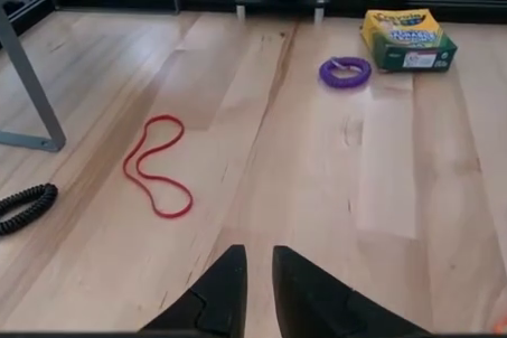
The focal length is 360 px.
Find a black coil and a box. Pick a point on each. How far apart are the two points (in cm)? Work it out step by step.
Black coil: pixel (41, 194), depth: about 29.4 cm
Box: pixel (410, 45), depth: about 37.4 cm
Gap in the image plane: about 37.5 cm
Depth gap = 37.4 - 29.4 = 8.0 cm
Total distance = sqrt(gap in the image plane^2 + depth gap^2) = sqrt(37.5^2 + 8.0^2) = 38.3 cm
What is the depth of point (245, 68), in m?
0.412
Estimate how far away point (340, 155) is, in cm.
30.7
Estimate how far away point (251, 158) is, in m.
0.311
